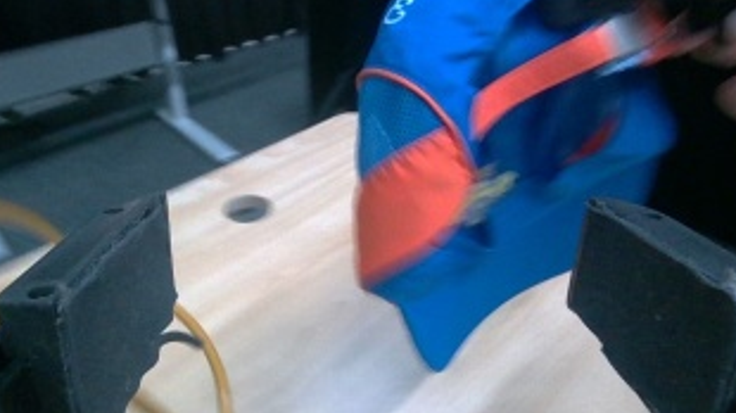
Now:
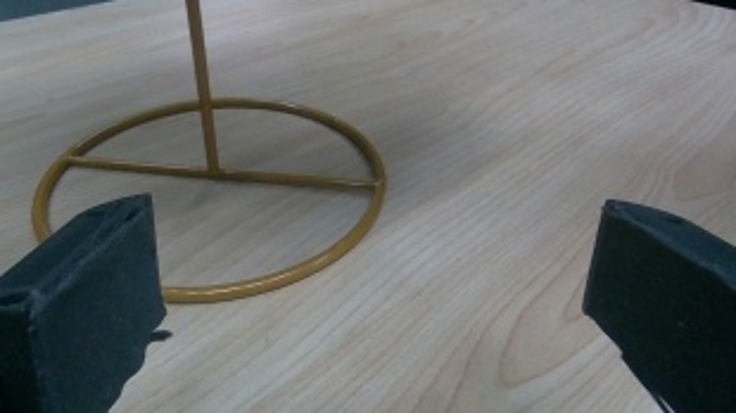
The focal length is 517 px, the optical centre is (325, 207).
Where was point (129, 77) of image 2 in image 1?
out of view
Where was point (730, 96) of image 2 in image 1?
[596, 411]
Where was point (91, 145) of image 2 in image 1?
out of view
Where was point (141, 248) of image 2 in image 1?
on the gripper
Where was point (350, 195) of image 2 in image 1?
out of view
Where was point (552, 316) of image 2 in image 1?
out of view
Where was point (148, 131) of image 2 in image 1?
out of view
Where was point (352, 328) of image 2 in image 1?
out of view
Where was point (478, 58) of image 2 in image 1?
[376, 354]
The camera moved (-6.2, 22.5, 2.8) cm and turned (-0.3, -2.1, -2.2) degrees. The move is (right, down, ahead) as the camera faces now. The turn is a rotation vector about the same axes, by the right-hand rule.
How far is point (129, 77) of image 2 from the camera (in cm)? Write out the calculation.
Same point in image 1: out of view, so can't triangulate
Estimated depth ≈ 34.6 cm
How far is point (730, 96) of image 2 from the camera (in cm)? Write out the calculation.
Same point in image 1: (596, 411)
Lens distortion: small
Corrected for the turn = (596, 411) rotated by (0.3, 2.1, 2.2) degrees = (612, 423)
Shift in y = 423 − 96 = 327 px
Pixels from centre = 423 − 207 = 216 px
Depth = (focal length × move down − pixels from centre × move ahead) ÷ shift = (517 × 22.5 − 216 × 2.8) ÷ 327 = (11632.5 − 604.8) ÷ 327 = 11027.7 ÷ 327 = 33.7 cm
